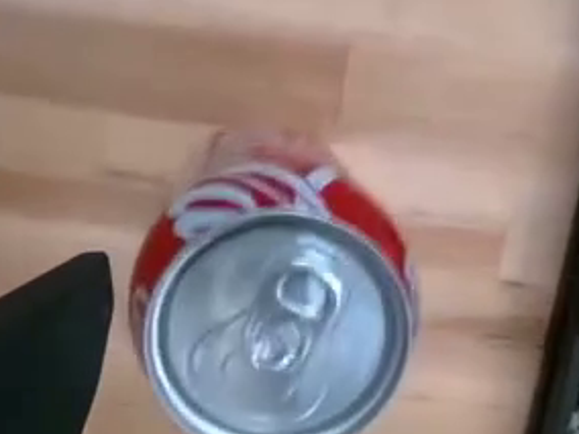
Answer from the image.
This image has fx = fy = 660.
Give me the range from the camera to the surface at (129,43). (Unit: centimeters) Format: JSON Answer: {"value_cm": 23.5}
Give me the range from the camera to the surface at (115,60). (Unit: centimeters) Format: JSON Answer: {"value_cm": 23.6}
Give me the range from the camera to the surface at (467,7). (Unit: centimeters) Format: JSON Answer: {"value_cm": 24.1}
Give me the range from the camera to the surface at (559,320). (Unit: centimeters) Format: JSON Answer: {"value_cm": 27.4}
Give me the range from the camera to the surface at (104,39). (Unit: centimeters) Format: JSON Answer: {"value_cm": 23.4}
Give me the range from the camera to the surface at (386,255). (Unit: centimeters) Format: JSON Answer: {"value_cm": 14.8}
